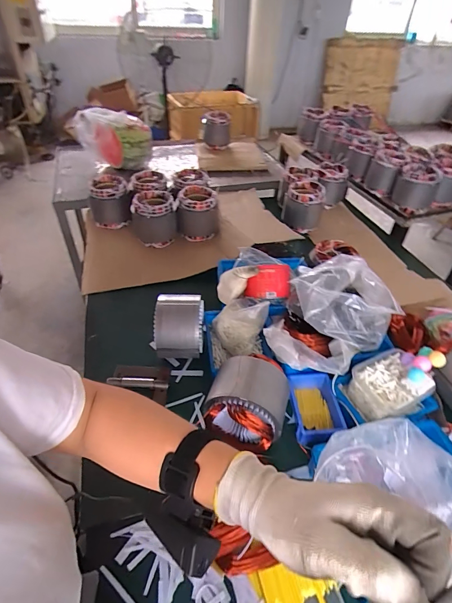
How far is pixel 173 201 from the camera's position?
1234 millimetres

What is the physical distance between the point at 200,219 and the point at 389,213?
2.656 feet

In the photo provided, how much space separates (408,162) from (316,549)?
1.61m

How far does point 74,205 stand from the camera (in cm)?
142.8

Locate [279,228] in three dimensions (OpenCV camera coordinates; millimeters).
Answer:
(212, -287, 1355)

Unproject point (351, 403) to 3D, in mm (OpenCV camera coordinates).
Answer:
(275, 224, 754)

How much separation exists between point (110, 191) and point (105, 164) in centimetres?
55.1

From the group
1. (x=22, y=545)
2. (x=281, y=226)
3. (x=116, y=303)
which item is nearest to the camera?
(x=22, y=545)

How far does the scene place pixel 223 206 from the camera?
143.7 cm

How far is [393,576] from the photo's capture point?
17.7 cm

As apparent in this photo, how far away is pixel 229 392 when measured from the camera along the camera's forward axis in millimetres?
640

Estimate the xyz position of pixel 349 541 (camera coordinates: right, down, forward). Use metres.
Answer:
(0.067, 0.131, 0.188)

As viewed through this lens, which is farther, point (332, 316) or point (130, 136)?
point (130, 136)

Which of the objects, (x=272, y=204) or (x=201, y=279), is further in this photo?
(x=272, y=204)

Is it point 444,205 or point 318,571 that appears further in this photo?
point 444,205

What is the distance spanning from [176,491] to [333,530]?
0.14 m

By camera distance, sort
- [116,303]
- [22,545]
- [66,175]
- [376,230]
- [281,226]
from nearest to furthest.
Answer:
[22,545] → [116,303] → [281,226] → [376,230] → [66,175]

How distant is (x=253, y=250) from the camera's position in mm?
1067

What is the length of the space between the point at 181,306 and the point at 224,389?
260mm

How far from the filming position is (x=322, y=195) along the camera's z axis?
4.412 feet

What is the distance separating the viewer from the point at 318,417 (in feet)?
2.56

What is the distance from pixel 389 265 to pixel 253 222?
21.00 inches

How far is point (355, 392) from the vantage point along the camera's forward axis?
0.74 metres
